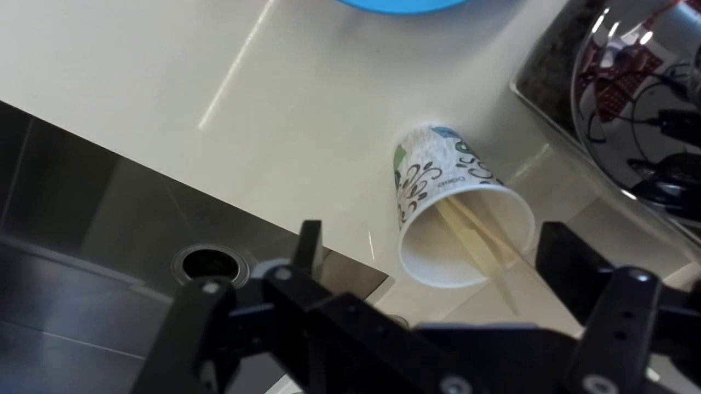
Weighing point (97, 253) against point (361, 258) for camera distance, the nearer is point (361, 258).
Weighing point (644, 253) against point (355, 302) for camera distance, the nearer is point (355, 302).
Weighing point (340, 165) against point (661, 189) for camera distance, the nearer is point (661, 189).
The range from the camera to point (459, 22) is 28 cm.
